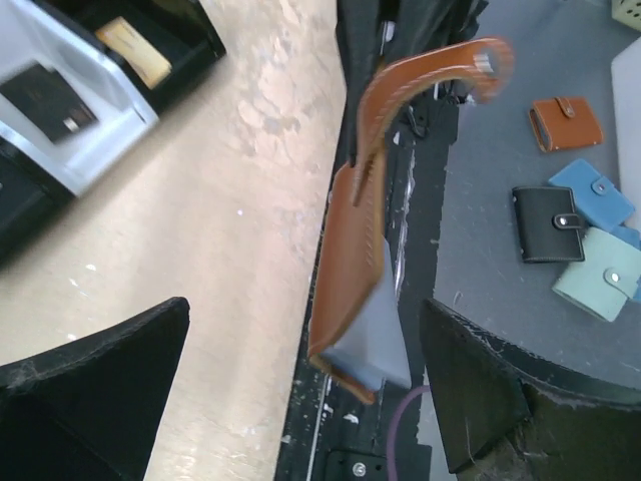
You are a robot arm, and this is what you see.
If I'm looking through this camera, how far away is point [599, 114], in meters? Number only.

0.613

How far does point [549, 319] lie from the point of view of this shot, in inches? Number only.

19.7

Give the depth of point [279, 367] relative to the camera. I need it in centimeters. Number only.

42.0

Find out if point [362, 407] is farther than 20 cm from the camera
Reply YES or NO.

YES

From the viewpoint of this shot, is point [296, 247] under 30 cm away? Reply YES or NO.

NO

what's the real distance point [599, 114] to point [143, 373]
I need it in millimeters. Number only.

742

